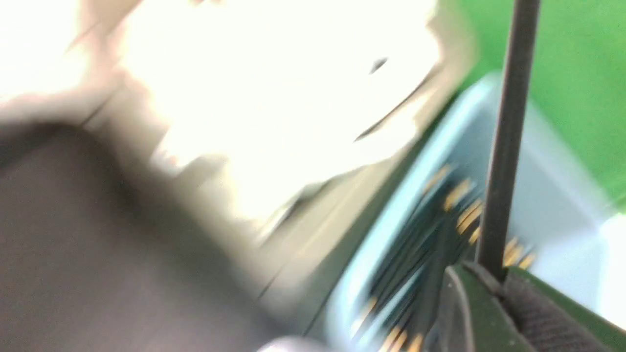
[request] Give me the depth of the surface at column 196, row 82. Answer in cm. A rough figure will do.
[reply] 37
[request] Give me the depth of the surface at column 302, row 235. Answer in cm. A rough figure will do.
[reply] 36
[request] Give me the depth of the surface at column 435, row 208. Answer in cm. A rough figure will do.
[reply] 47
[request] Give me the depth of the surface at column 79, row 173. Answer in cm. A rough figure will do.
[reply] 34
